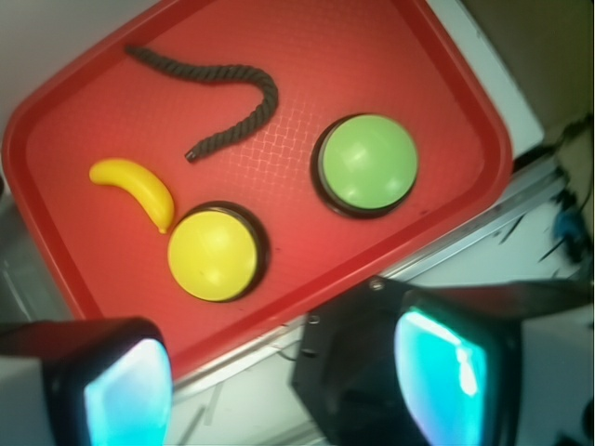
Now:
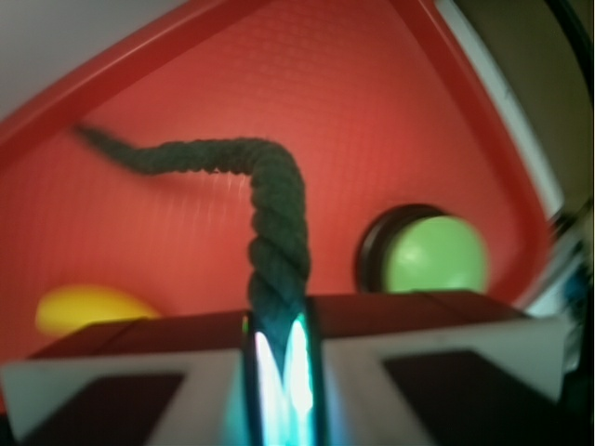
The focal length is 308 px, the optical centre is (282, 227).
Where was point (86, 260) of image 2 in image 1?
[131, 140]
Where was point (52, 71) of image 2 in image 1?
[126, 20]
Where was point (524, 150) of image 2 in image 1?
[498, 83]
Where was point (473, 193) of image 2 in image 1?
[435, 116]
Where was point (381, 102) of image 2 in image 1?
[351, 37]
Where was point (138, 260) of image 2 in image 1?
[162, 143]
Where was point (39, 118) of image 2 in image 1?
[114, 47]
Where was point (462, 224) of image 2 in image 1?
[397, 124]
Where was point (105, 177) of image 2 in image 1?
[149, 87]
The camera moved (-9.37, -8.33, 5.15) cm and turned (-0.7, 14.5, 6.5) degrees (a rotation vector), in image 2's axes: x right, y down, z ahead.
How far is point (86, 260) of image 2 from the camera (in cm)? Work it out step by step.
Same point in image 1: (131, 140)
Lens distortion: too large to triangulate
Depth ~ 18.1 cm
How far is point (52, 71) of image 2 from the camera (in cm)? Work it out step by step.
Same point in image 1: (126, 20)
Lens distortion: too large to triangulate
Depth ~ 17.2 cm
